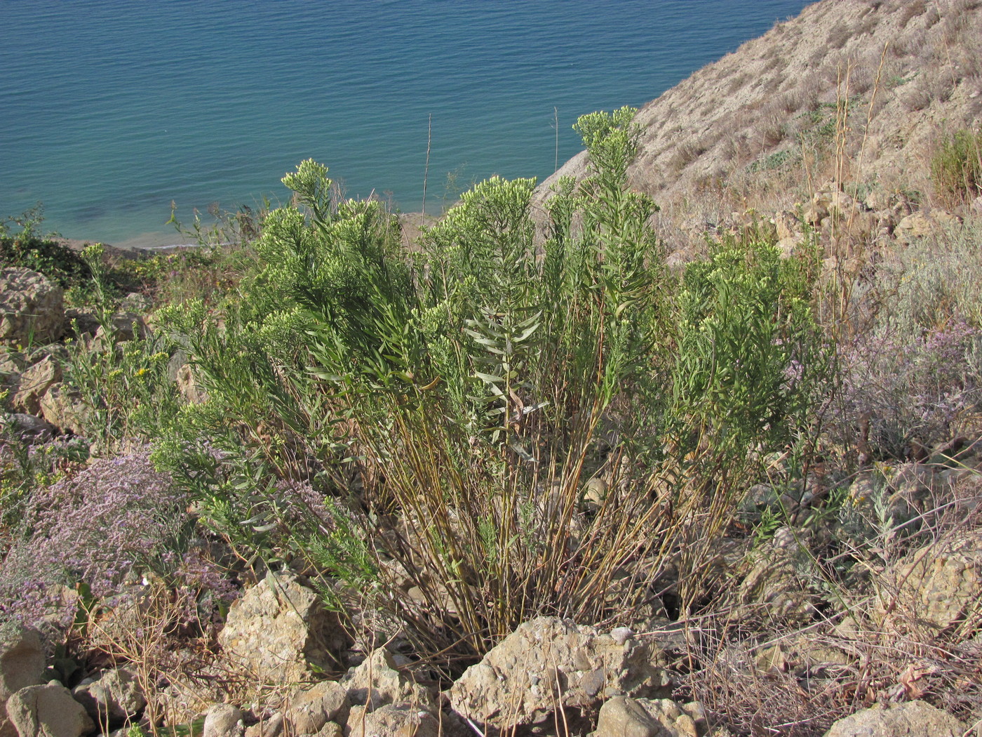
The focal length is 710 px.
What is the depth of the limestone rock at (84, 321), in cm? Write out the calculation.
Opposite edges: (65, 322), (99, 322)
Actual size ≈ 29.8 cm
Apparent size = 99 - 65 = 34 px
Depth = focal length * actual size / apparent size = 710 * 29.8 / 34 = 622.3 cm
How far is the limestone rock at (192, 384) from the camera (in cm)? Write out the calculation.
Opposite edges: (179, 368), (199, 403)
Actual size ≈ 24.5 cm
Apparent size = sqrt((199 - 179)^2 + (403 - 368)^2) = 40 px
Depth = focal length * actual size / apparent size = 710 * 24.5 / 40 = 434.9 cm
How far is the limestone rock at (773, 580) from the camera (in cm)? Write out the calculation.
Opposite edges: (732, 611), (816, 611)
Actual size ≈ 31.4 cm
Apparent size = 816 - 732 = 84 px
Depth = focal length * actual size / apparent size = 710 * 31.4 / 84 = 265.4 cm
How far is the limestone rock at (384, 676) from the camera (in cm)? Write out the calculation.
Opposite edges: (345, 689), (428, 689)
Actual size ≈ 25.4 cm
Apparent size = 428 - 345 = 83 px
Depth = focal length * actual size / apparent size = 710 * 25.4 / 83 = 217.3 cm
